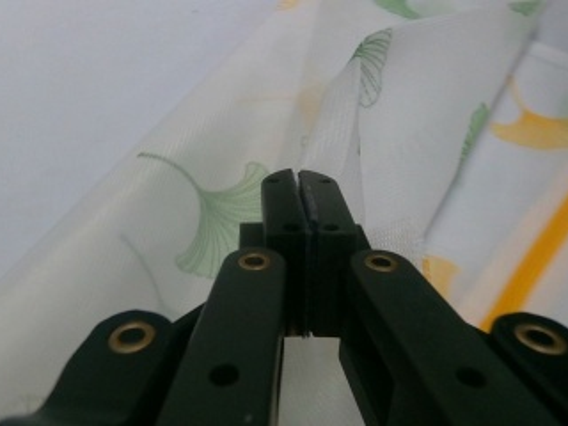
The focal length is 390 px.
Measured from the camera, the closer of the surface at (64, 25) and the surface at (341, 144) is the surface at (341, 144).
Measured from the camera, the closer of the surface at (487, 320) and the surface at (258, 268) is the surface at (258, 268).
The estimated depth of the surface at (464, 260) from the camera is 17.3 cm.
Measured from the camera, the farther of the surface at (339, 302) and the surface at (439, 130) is the surface at (439, 130).
